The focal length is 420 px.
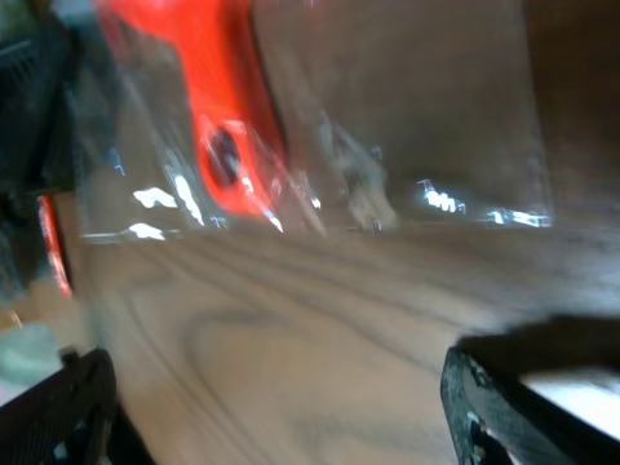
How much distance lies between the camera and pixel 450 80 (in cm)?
8.3

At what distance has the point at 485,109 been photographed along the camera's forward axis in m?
0.079

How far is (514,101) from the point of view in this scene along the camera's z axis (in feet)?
0.247

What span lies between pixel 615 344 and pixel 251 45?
0.372ft

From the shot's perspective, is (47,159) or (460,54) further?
(47,159)

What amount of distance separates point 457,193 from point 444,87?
0.021m

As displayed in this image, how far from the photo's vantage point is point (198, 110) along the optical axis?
155 mm

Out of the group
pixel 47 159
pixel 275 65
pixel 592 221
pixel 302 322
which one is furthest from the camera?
pixel 47 159

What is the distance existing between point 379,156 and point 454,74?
2.4 cm

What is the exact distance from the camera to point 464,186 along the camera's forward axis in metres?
0.086

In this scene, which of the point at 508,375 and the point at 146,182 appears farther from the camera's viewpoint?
the point at 146,182

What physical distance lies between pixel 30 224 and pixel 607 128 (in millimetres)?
601

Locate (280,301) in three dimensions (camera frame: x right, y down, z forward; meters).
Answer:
(-0.010, 0.024, 0.146)

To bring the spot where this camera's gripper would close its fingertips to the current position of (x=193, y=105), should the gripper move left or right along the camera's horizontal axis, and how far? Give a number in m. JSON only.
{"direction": "left", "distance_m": 0.037}

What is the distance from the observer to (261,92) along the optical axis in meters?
0.126

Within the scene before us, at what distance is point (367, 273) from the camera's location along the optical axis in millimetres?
111

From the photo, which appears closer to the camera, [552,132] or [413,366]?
[552,132]

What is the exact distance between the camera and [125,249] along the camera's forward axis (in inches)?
10.63

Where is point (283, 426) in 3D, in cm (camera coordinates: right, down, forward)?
(-1.1, 7.7, 16.5)

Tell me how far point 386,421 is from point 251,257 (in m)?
0.070

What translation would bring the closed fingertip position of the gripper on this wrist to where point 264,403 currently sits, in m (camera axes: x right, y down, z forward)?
(-0.011, 0.037, 0.079)

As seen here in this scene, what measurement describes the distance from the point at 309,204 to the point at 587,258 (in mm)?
68

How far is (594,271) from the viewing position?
73 millimetres

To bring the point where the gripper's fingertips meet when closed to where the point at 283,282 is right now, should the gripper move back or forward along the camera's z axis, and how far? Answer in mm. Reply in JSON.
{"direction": "forward", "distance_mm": 47}

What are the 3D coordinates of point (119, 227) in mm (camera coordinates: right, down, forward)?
(-128, -3, 271)

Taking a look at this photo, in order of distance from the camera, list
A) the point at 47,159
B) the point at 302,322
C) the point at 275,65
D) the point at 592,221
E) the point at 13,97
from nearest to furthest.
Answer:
the point at 592,221 → the point at 275,65 → the point at 302,322 → the point at 13,97 → the point at 47,159

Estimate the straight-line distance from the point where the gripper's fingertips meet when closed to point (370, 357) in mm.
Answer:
34
